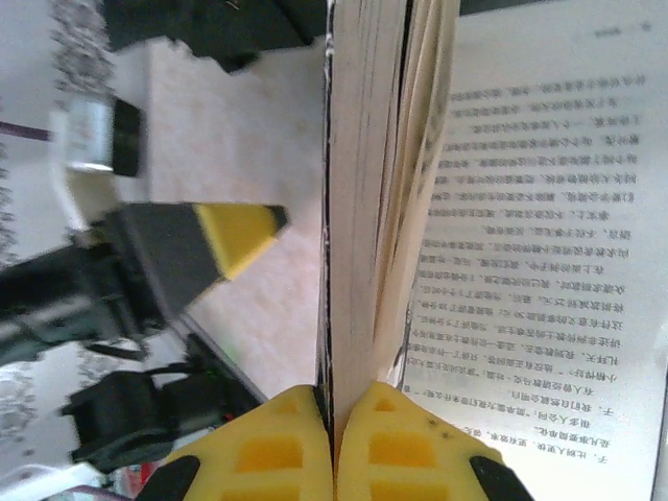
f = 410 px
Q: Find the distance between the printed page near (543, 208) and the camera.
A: The camera is 7.8 in from the printed page near (543, 208).
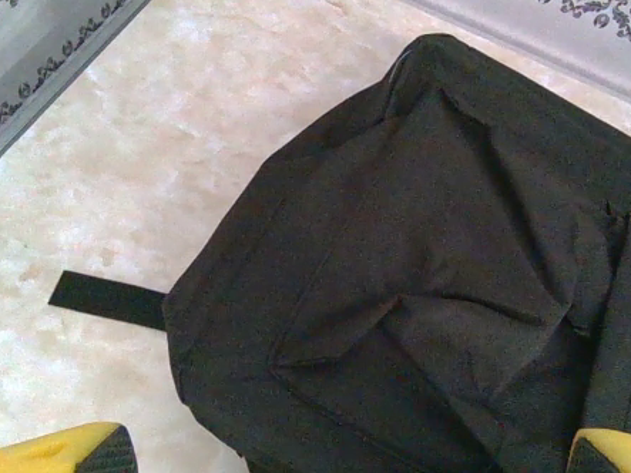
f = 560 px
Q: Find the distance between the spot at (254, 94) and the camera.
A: The camera is 18.9 in from the spot at (254, 94).
